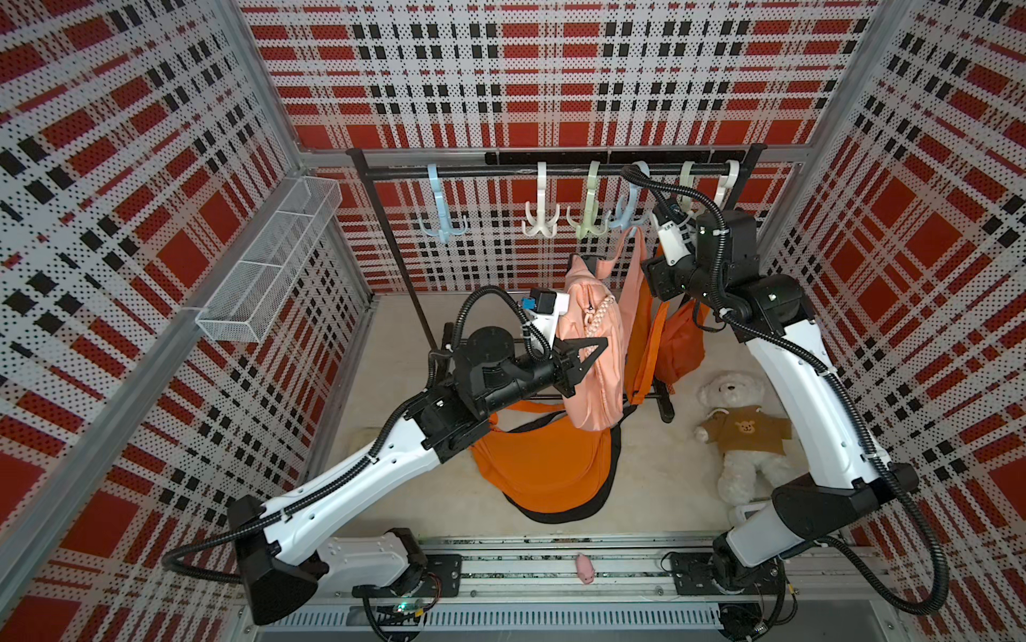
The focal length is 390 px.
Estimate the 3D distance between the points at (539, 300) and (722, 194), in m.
0.39
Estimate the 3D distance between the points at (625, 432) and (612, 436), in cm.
4.8
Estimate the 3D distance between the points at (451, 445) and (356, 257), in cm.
88.5
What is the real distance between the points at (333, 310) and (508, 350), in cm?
83.8
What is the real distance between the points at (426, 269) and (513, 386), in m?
0.82
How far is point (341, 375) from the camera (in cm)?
111.0
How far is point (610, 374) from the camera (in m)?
0.60
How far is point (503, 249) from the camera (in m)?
1.17
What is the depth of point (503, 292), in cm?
49.6
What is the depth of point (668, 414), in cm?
94.9
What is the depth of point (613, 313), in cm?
59.7
